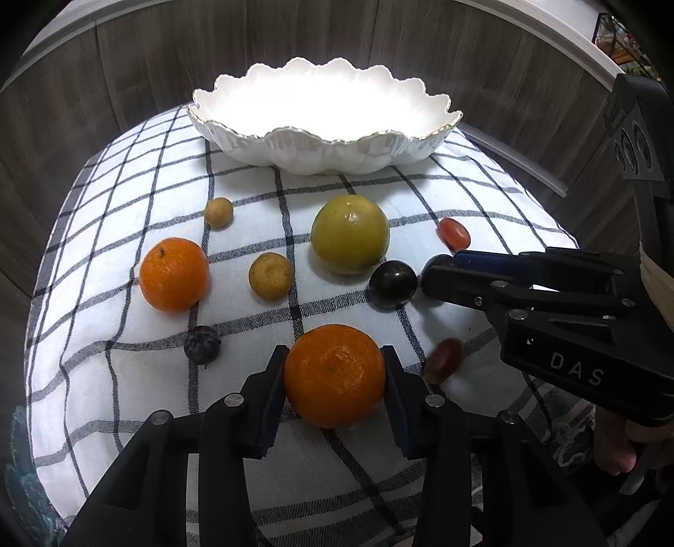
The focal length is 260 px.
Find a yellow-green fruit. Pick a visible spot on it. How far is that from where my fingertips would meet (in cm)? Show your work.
Where the fingertips would meet: pixel (333, 353), depth ~ 13.1 cm
Yellow-green fruit: pixel (349, 230), depth ~ 13.6 cm
Forward = object depth - fingertip depth = 13.6 - 13.1 = 0.5 cm
Right of the fingertips ~ 0.9 cm
Down from the fingertips ~ -6.4 cm
Straight-line distance = sqrt(forward**2 + right**2 + down**2) = sqrt(0.5**2 + 0.9**2 + (-6.4)**2) = 6.5 cm
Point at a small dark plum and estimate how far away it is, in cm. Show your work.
Location: (394, 282)
Edges: (374, 303), (410, 266)
Size in pixels = sqrt((410 - 374)**2 + (303 - 266)**2) = 52 px
Physical size ~ 3.0 cm
Distance = focal length * physical size / size in pixels = 260 * 3.0 / 52 = 15.0 cm
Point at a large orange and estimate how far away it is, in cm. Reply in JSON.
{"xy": [333, 369], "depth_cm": 9.3}
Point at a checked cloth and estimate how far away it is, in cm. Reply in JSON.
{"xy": [303, 505], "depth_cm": 9.1}
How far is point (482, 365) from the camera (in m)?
0.136
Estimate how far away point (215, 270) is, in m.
0.159
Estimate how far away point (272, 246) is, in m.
0.173
